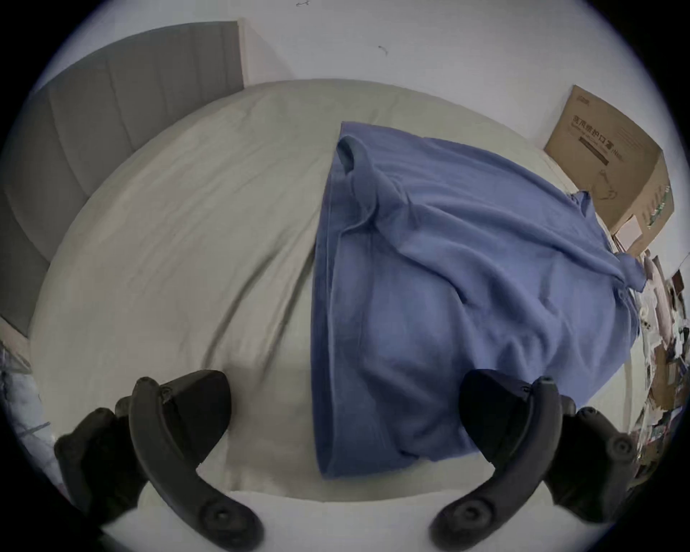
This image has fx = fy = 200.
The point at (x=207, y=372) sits 6.5 cm from the camera.
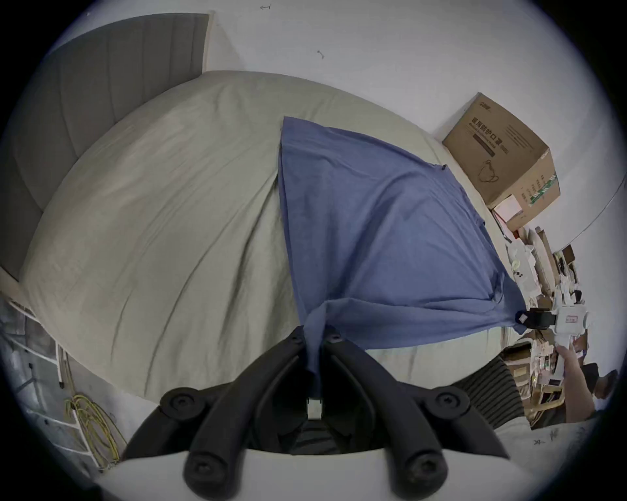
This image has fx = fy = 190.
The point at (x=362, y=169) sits 31.7 cm from the camera.
